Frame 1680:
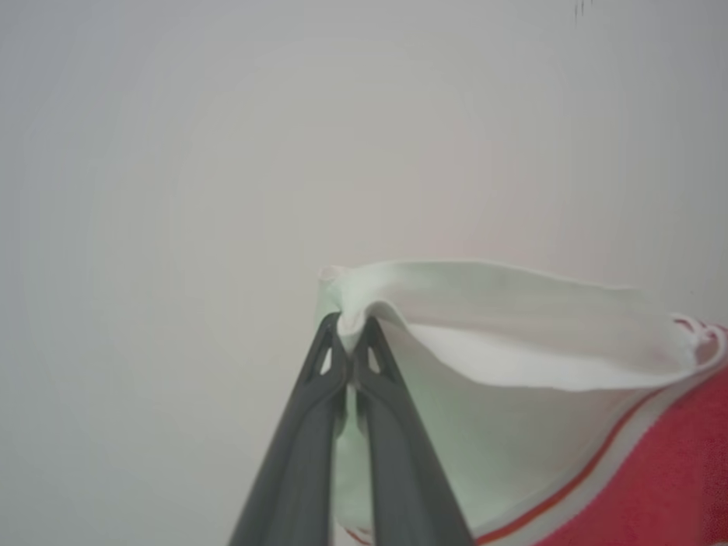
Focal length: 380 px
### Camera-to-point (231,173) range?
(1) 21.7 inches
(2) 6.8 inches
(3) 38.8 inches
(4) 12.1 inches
4

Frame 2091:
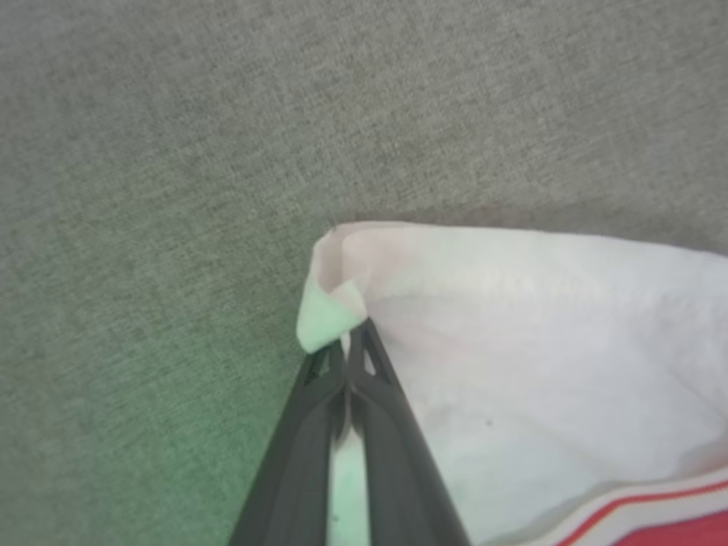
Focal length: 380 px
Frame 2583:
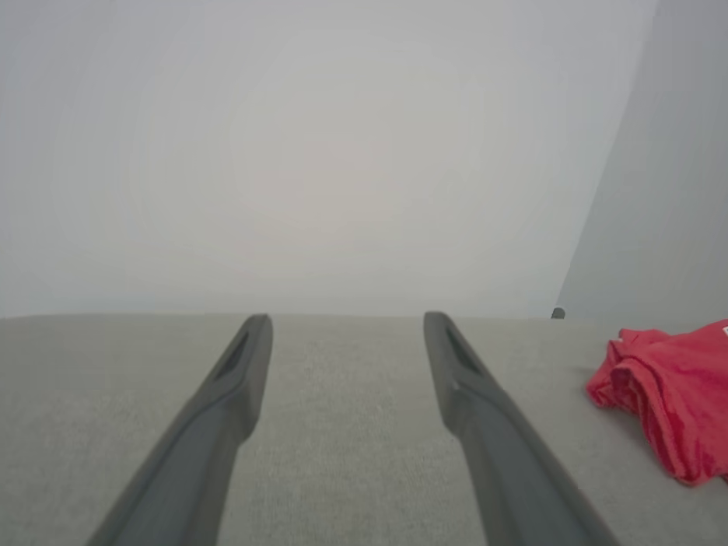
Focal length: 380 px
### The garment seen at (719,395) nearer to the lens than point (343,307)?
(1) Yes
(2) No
1

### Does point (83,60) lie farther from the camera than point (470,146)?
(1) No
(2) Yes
1

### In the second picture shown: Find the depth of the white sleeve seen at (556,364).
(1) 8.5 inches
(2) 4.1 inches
2

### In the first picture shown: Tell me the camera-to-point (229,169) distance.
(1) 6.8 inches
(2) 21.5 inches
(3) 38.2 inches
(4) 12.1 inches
4

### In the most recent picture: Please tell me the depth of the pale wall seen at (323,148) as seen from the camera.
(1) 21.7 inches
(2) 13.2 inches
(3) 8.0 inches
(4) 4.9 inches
1

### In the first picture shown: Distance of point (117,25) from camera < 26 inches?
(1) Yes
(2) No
1

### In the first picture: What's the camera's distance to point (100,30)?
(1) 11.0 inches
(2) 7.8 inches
1

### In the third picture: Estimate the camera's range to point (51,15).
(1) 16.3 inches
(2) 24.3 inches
1

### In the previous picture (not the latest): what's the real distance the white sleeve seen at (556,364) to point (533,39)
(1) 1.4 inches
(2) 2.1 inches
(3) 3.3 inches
3

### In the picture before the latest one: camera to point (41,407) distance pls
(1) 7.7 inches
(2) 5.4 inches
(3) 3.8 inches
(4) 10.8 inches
3

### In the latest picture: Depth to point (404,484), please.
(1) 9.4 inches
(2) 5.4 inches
1

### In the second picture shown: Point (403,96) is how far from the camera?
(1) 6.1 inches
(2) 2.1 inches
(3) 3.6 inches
3

